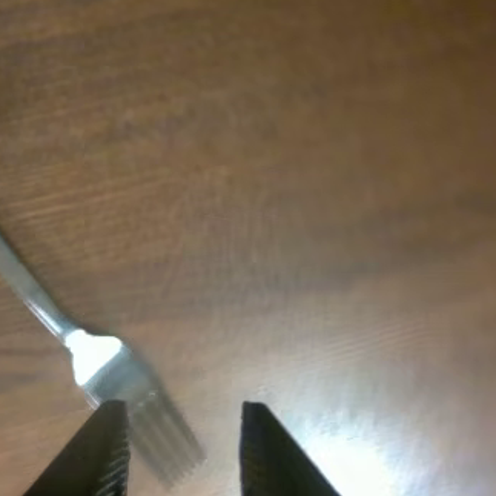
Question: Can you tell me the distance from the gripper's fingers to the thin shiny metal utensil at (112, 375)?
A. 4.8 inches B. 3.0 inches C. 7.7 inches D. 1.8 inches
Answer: A.

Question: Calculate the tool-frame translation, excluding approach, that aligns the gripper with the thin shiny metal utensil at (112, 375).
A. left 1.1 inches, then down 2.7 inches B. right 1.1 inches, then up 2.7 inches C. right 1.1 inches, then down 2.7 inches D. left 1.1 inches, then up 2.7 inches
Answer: A.

